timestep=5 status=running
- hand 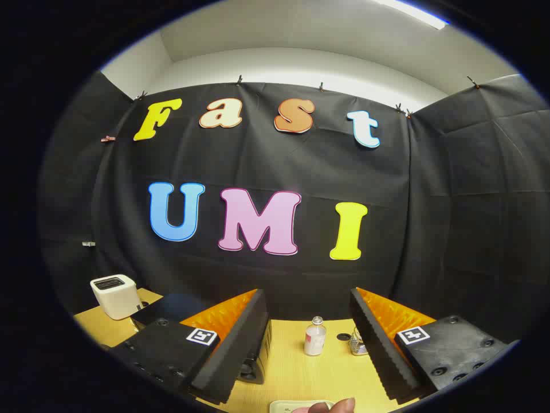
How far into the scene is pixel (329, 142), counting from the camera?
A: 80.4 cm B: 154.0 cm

A

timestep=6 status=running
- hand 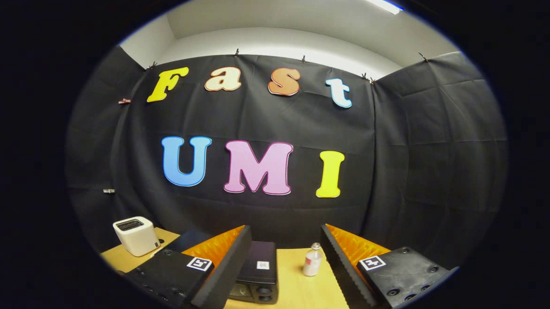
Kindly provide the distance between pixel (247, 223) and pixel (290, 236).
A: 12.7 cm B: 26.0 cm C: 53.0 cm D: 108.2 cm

B

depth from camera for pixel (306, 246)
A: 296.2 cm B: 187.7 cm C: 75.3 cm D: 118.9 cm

C

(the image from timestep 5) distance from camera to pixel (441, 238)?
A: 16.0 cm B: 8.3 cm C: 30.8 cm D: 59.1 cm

D

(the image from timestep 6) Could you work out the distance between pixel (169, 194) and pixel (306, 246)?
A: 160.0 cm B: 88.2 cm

B

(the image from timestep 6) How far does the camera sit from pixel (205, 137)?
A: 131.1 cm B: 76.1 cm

B

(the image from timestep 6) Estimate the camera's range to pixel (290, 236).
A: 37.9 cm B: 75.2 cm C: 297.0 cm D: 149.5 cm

B

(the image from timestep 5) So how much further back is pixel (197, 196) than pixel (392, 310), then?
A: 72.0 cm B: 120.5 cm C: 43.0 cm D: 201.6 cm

A

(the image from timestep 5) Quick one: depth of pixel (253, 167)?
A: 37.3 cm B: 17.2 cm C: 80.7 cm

C

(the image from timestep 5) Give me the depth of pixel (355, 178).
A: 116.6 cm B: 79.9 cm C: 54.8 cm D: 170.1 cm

B

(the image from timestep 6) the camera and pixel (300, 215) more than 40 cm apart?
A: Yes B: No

A

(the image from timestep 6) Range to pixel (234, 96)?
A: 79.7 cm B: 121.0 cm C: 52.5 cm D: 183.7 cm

A

